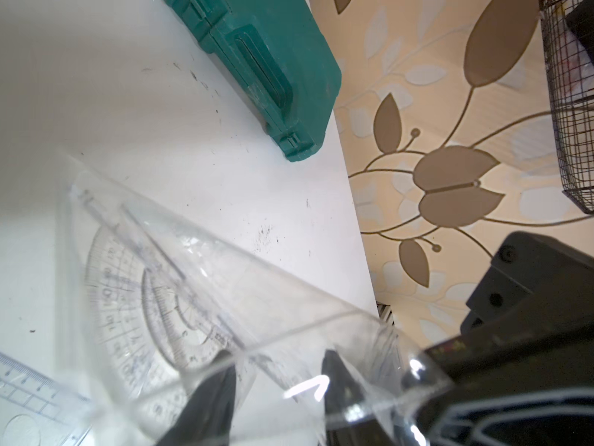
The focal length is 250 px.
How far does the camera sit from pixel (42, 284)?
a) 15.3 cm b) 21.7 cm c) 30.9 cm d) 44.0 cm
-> a) 15.3 cm
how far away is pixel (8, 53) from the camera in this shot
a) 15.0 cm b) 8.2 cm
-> a) 15.0 cm
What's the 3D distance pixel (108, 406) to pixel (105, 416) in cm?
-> 0.6 cm
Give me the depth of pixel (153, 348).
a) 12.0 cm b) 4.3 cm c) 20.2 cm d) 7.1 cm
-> c) 20.2 cm
